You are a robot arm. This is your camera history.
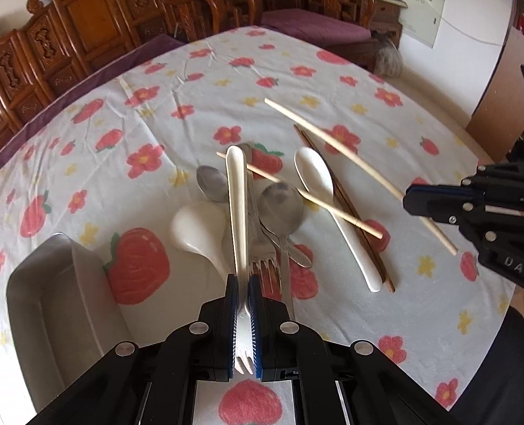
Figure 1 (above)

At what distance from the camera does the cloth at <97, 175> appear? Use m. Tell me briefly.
The depth is 0.264 meters.

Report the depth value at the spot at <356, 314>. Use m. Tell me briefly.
I'd say 0.177 meters.

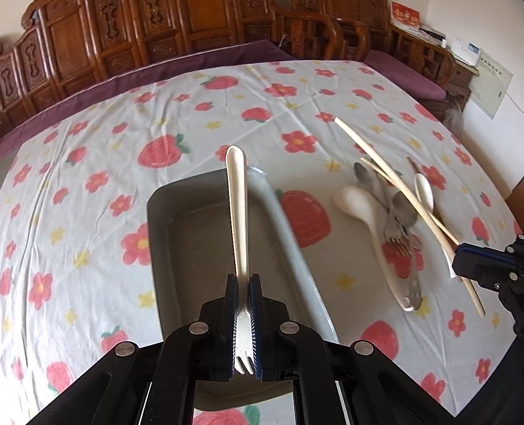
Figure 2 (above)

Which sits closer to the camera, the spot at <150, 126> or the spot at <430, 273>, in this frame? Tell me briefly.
The spot at <430, 273> is closer to the camera.

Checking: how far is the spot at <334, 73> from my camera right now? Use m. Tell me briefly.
That's 0.534 meters.

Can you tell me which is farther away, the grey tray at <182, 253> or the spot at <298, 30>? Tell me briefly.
The more distant is the spot at <298, 30>.

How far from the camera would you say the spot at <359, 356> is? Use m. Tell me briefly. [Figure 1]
The spot at <359, 356> sits about 0.062 meters away.

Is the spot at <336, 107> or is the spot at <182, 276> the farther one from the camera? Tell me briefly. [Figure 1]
The spot at <336, 107> is deeper.

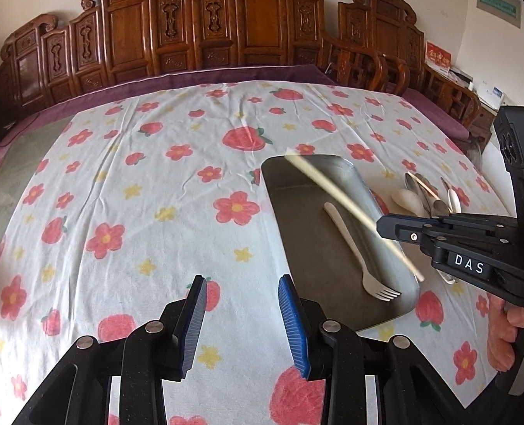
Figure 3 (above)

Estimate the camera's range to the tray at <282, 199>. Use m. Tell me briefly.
0.306 meters, roughly.

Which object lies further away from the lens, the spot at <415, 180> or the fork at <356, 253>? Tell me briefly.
The spot at <415, 180>, it's more distant.

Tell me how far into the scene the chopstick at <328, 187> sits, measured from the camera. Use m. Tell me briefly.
The chopstick at <328, 187> sits about 0.286 meters away.

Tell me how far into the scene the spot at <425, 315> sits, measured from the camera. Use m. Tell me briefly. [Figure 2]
It's 0.204 meters away.

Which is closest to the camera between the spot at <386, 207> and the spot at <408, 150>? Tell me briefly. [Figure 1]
The spot at <386, 207> is closer.

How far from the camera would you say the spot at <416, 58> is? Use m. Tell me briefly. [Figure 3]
Approximately 1.125 meters.

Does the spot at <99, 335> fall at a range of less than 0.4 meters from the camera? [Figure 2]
Yep.

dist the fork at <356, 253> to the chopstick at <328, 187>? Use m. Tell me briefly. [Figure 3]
Straight line: 0.085 meters.

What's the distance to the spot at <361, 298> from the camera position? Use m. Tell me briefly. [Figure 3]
Depth: 0.225 meters.

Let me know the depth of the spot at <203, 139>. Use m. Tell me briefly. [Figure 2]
0.352 meters from the camera.

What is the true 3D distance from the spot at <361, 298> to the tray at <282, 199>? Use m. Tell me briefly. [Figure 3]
Best guess: 0.155 meters.

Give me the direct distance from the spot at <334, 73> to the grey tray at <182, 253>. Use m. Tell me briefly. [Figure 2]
I'd say 0.579 meters.

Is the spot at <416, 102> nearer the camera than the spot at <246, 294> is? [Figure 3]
Nope.

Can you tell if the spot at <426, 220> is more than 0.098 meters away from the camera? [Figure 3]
Yep.

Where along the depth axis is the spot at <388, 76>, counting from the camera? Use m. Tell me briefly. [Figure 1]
It's roughly 1.308 meters from the lens.

